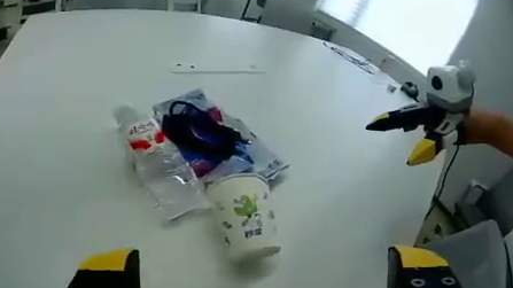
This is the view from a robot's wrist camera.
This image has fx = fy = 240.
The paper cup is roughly 0.057 metres across.
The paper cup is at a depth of 0.235 metres.
